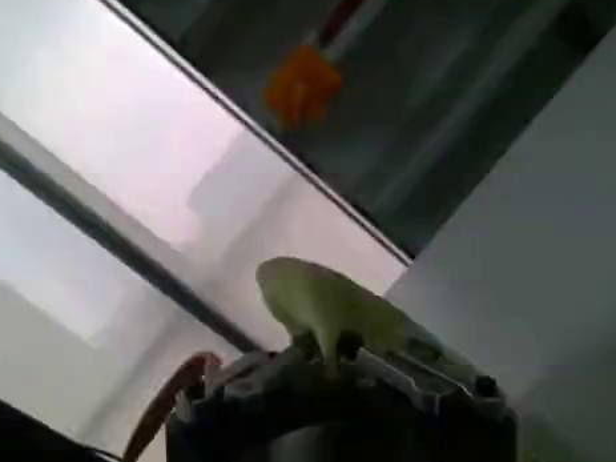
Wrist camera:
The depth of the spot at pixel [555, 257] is 0.41 metres.
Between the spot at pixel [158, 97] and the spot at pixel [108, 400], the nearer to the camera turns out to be the spot at pixel [158, 97].
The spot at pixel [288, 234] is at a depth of 1.75 metres.
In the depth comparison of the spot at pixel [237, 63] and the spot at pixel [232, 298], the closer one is the spot at pixel [237, 63].
